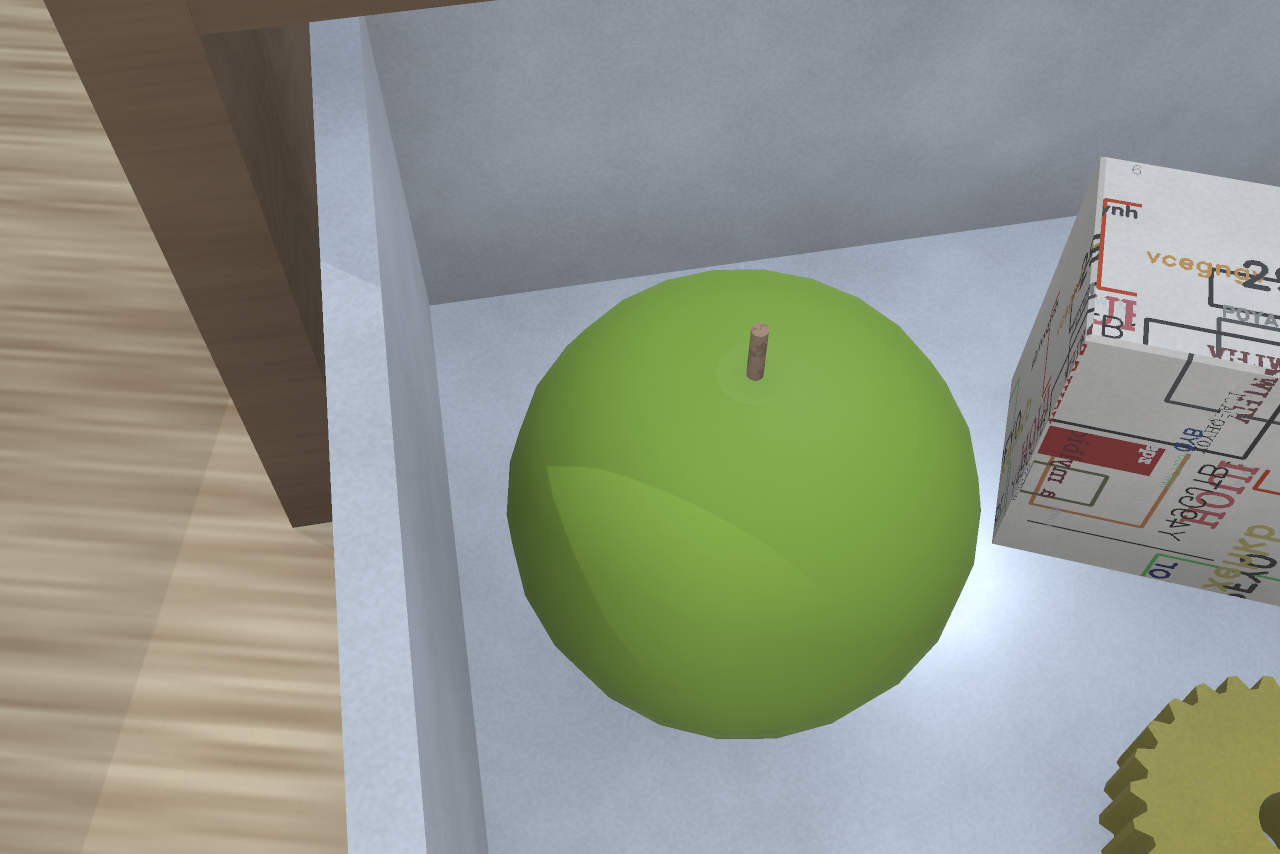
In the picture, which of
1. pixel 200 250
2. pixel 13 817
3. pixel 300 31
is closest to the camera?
pixel 200 250

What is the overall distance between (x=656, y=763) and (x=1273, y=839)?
0.105 meters

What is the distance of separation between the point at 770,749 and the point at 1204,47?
0.545 ft

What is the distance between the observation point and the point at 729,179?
26.6 cm

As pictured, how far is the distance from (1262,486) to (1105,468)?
2.5 cm

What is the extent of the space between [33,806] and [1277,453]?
0.756 feet

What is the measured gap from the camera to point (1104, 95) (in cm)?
26.5

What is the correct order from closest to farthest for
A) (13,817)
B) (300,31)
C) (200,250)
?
1. (200,250)
2. (13,817)
3. (300,31)

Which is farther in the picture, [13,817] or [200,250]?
[13,817]

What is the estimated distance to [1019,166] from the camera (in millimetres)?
278

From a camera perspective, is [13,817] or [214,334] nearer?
[214,334]

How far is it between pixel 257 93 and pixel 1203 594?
19.3cm

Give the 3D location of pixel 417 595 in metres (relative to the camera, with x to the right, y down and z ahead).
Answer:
(-0.028, 0.021, 0.161)

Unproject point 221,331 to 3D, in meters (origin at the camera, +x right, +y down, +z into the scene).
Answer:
(-0.072, -0.016, 0.218)

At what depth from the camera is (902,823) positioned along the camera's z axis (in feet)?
0.713

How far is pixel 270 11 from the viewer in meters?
0.169

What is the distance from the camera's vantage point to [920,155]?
270 millimetres

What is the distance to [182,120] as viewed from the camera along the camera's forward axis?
180 mm

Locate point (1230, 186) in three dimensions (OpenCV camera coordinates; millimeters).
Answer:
(98, -40, 210)

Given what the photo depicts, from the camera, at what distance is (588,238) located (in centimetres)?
27.3

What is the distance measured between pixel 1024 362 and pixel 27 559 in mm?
212

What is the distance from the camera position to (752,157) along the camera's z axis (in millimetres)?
262

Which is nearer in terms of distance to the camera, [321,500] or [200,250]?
[200,250]
